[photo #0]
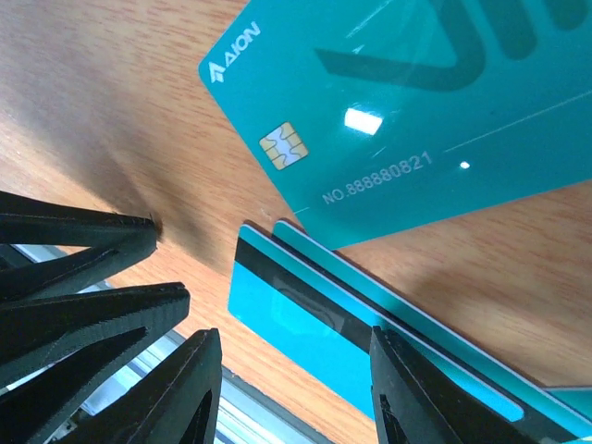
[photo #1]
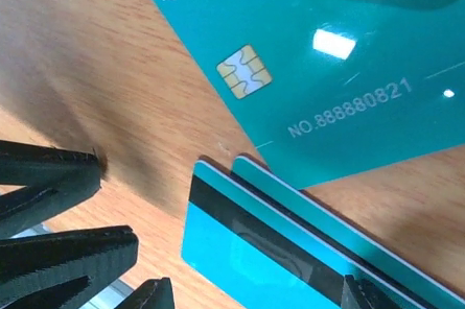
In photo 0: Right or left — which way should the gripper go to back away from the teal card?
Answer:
left
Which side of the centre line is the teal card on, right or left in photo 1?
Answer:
right
